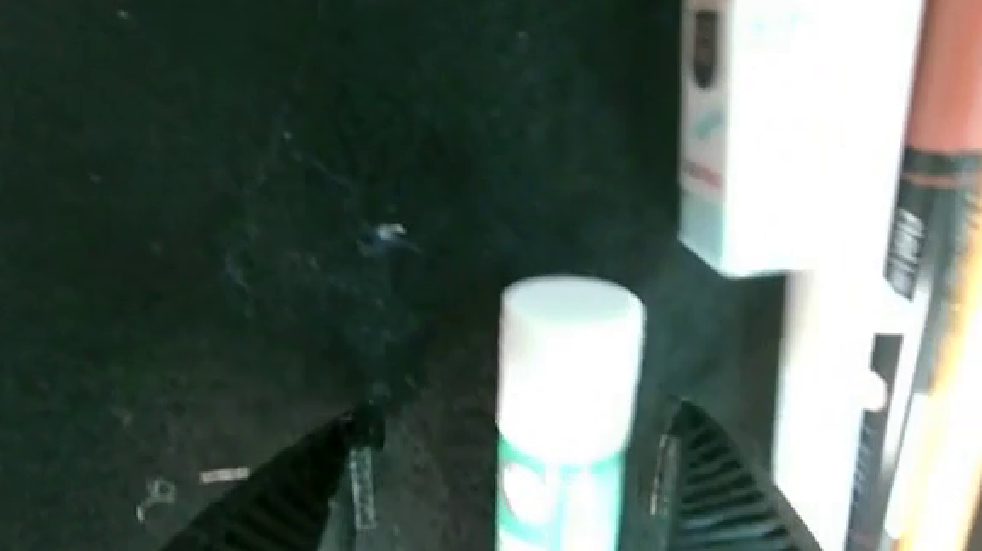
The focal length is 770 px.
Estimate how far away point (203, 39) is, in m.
0.122
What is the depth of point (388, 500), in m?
0.158
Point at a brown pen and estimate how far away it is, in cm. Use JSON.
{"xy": [935, 228], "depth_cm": 12.1}
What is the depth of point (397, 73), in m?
0.128
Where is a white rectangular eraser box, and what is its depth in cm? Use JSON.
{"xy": [795, 72], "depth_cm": 11.0}
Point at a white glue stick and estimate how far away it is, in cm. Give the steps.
Pixel: (565, 397)
Opposite edges: (496, 494), (620, 503)
Size in pixels = sqrt((620 - 496)^2 + (503 - 494)^2) = 124 px
Real size ≈ 2.1 cm
Depth = focal length * real size / size in pixels = 770 * 2.1 / 124 = 13.0 cm
